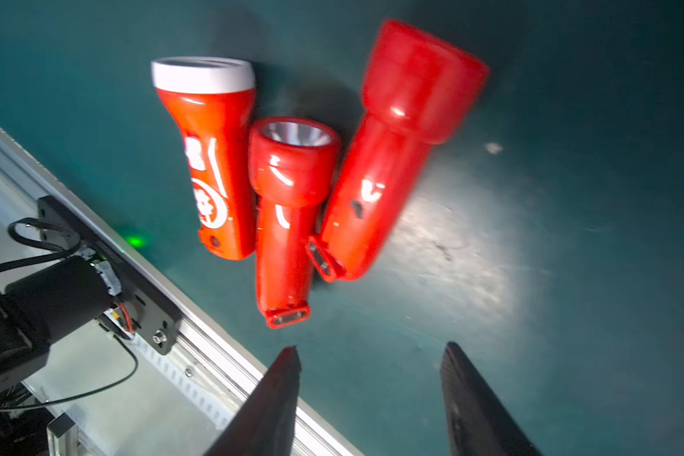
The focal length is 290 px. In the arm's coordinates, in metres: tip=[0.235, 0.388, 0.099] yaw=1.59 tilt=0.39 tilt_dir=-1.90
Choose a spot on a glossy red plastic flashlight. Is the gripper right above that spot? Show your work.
Glossy red plastic flashlight: at (424, 78)
Spot straight below the gripper: (424, 248)
Gap right in the image ≈ 0.002 m
Gap up in the image ≈ 0.085 m
Image right, in the arm's axes = (cos(yaw), sin(yaw)) = (cos(1.59), sin(1.59)) = (-0.019, 1.000)
Image up, in the arm's axes = (-sin(yaw), cos(yaw)) = (-1.000, -0.019)
Move = gap right * image right + gap up * image up = 0.002 * (-0.019, 1.000) + 0.085 * (-1.000, -0.019) = (-0.085, 0.000) m
New position = tip + move = (0.235, 0.388) + (-0.085, 0.000) = (0.150, 0.388) m
Distance to move = sqrt((-0.085)^2 + 0.000^2) = 0.085 m
Lined up (within 0.02 m)? 0.085 >= 0.02, so no
